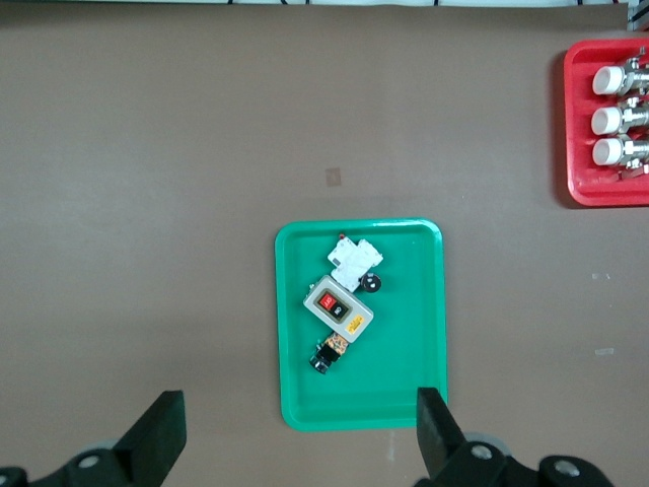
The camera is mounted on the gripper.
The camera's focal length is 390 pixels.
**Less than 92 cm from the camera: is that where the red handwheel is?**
no red handwheel in this image

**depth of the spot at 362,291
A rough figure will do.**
64 cm

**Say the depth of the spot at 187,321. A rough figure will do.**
64 cm

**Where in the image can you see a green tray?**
406,385

